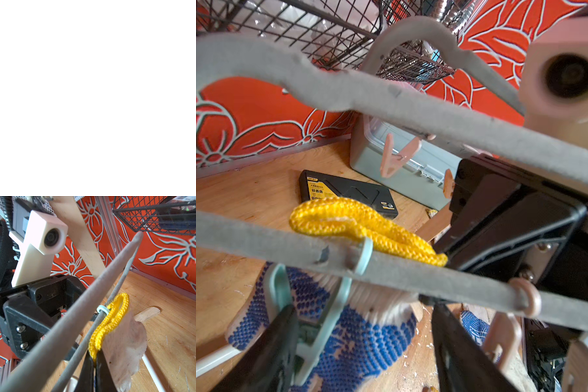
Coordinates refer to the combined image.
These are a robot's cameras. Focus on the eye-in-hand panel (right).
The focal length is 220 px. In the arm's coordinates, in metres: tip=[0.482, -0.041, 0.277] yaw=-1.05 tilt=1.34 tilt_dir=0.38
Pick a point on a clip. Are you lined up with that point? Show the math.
Clip: at (329, 315)
Going straight down, the gripper lands at: (345, 326)
Gap right in the image ≈ -0.013 m
Gap up in the image ≈ -0.001 m
Image right, in the arm's axes = (cos(yaw), sin(yaw)) = (cos(-1.05), sin(-1.05)) = (0.498, -0.867)
Image up, in the arm's axes = (-sin(yaw), cos(yaw)) = (0.867, 0.498)
Move = gap right × image right + gap up × image up = -0.013 × (0.498, -0.867) + (-0.001) × (0.867, 0.498) = (-0.007, 0.011) m
Goal = tip + move = (0.482, -0.041) + (-0.007, 0.011) = (0.475, -0.030) m
Length of the move = √((-0.007)² + 0.011²) = 0.013 m
Lined up (within 0.02 m)? 0.013 < 0.02, so yes
